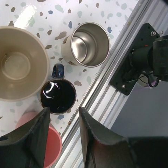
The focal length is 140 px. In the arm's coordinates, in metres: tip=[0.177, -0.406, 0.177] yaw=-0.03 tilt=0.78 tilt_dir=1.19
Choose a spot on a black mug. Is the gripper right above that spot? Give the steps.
Black mug: at (58, 96)
Spot straight below the gripper: (45, 88)
Gap right in the image ≈ 0.022 m
Gap up in the image ≈ -0.013 m
Image right, in the arm's axes = (cos(yaw), sin(yaw)) = (cos(-0.03), sin(-0.03)) = (1.000, -0.030)
Image up, in the arm's axes = (-sin(yaw), cos(yaw)) = (0.030, 1.000)
Move = gap right × image right + gap up × image up = 0.022 × (1.000, -0.030) + (-0.013) × (0.030, 1.000) = (0.022, -0.014) m
Goal = tip + move = (0.177, -0.406) + (0.022, -0.014) = (0.199, -0.420) m
Distance to move = √(0.022² + (-0.014)²) = 0.026 m
Lined up (within 0.02 m)? 0.026 ≥ 0.02, so no
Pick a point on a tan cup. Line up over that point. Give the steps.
Tan cup: at (7, 63)
Spot straight below the gripper: (45, 88)
Gap right in the image ≈ -0.072 m
Gap up in the image ≈ 0.053 m
Image right, in the arm's axes = (cos(yaw), sin(yaw)) = (cos(-0.03), sin(-0.03)) = (1.000, -0.030)
Image up, in the arm's axes = (-sin(yaw), cos(yaw)) = (0.030, 1.000)
Move = gap right × image right + gap up × image up = -0.072 × (1.000, -0.030) + 0.053 × (0.030, 1.000) = (-0.070, 0.055) m
Goal = tip + move = (0.177, -0.406) + (-0.070, 0.055) = (0.107, -0.351) m
Distance to move = √((-0.070)² + 0.055²) = 0.089 m
Lined up to begin with (within 0.02 m)? 0.089 ≥ 0.02, so no
